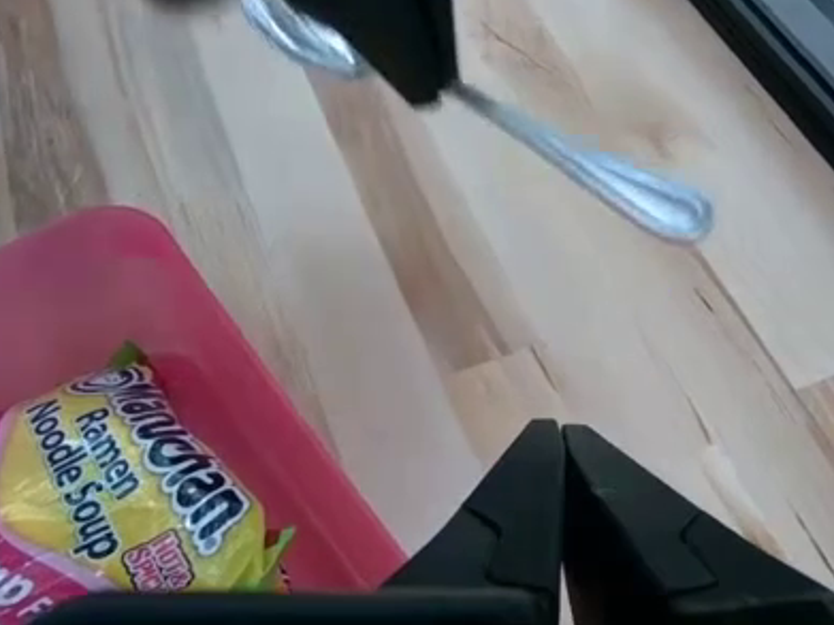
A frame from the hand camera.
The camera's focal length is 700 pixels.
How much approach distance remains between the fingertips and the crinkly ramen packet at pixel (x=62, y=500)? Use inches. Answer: 1.8 inches.
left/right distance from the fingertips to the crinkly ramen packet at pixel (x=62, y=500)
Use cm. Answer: Left: 11.6 centimetres.
